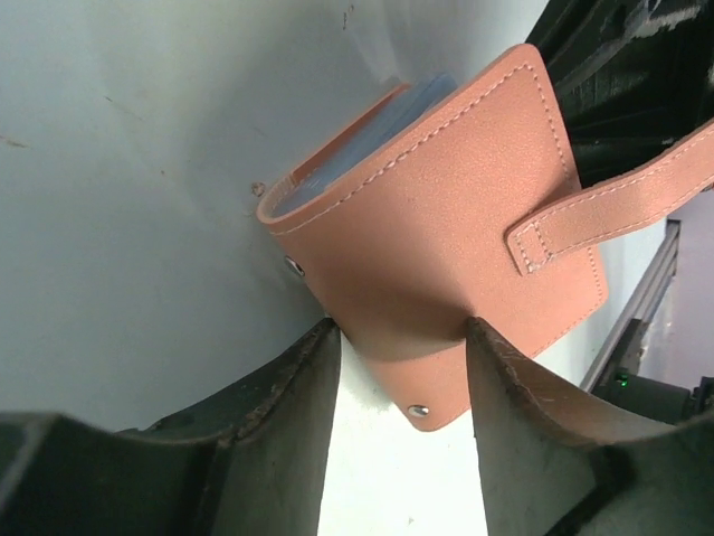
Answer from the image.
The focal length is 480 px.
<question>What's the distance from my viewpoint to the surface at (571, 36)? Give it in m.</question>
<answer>I'd say 0.131m.</answer>
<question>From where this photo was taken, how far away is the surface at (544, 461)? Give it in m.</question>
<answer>0.061m from the camera.</answer>
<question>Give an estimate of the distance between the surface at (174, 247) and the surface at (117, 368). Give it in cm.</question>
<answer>Around 2.9cm, point to point.</answer>
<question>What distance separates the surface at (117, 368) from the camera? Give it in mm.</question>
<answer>109mm.</answer>
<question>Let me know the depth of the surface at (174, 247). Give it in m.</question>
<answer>Maybe 0.114m.</answer>
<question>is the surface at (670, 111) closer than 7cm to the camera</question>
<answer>No.</answer>
